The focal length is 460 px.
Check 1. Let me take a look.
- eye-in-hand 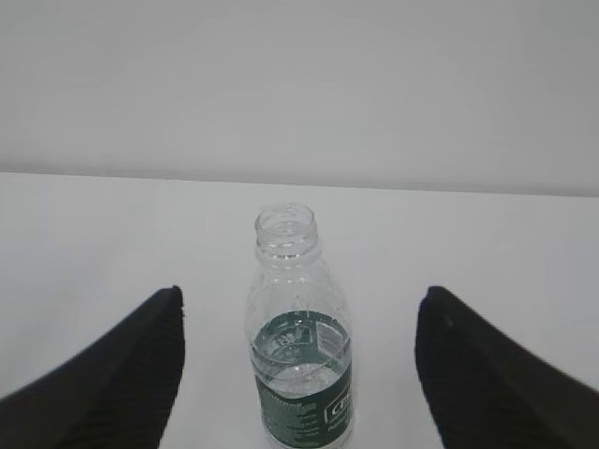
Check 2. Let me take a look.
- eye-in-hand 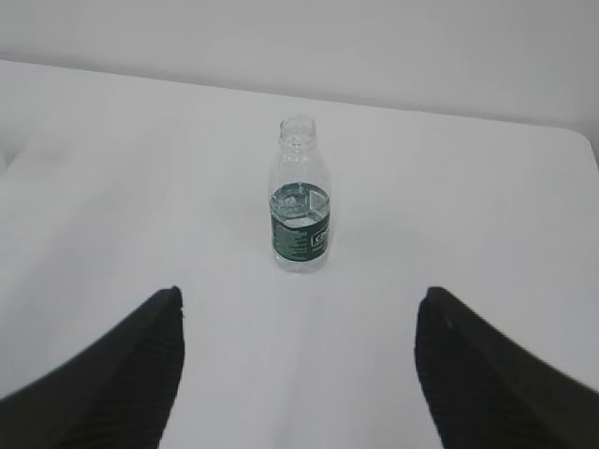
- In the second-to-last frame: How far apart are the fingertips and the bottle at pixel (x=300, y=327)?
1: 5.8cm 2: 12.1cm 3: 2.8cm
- 2
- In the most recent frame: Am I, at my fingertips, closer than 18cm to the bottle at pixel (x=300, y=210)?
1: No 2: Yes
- 1
